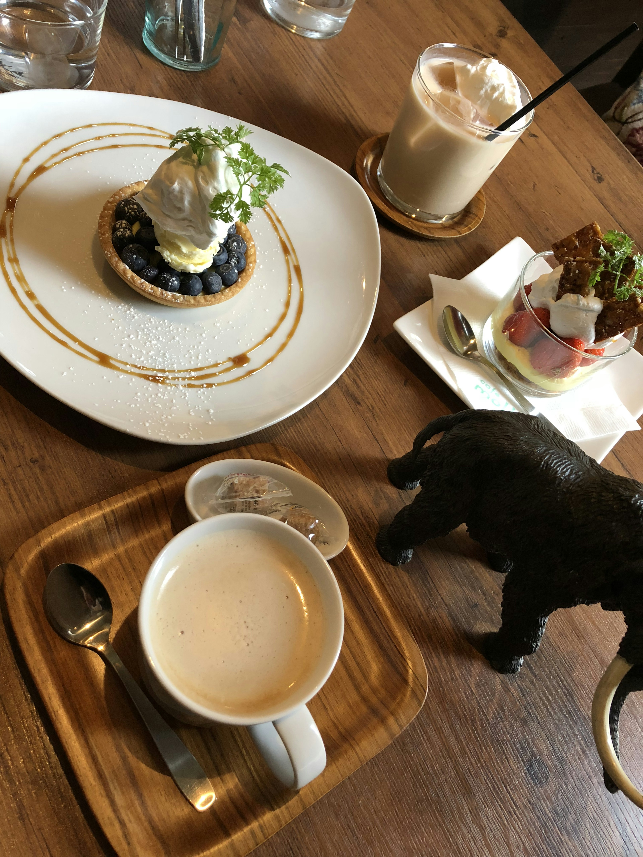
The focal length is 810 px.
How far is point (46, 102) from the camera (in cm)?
43.6
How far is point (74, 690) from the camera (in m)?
0.321
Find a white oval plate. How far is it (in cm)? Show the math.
Position in the image: (285, 476)
Endpoints: (192, 474), (346, 520)
Size in pixels = √((346 − 192)² + (520 − 474)²) = 161 px
Actual size ≈ 7.4 cm
Depth = focal length × actual size ÷ size in pixels = 810 × 7.4 ÷ 161 = 37.2 cm
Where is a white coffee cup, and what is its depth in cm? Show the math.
Position in the image: (285, 715)
Endpoints: (207, 518), (300, 787)
Size in pixels = √((300 − 207)² + (787 − 518)²) = 285 px
Actual size ≈ 10.6 cm
Depth = focal length × actual size ÷ size in pixels = 810 × 10.6 ÷ 285 = 30.1 cm
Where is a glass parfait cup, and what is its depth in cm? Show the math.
Position in the image: (542, 343)
Endpoints: (494, 310), (592, 375)
Size in pixels = √((592 − 494)² + (375 − 310)²) = 118 px
Actual size ≈ 6.4 cm
Depth = focal length × actual size ÷ size in pixels = 810 × 6.4 ÷ 118 = 43.9 cm
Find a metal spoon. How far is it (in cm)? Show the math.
Position in the image: (93, 632)
Endpoints: (53, 569), (209, 806)
Size in pixels = √((209 − 53)² + (806 − 569)²) = 284 px
Actual size ≈ 11.5 cm
Depth = focal length × actual size ÷ size in pixels = 810 × 11.5 ÷ 284 = 32.8 cm
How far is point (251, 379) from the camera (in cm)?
41.0
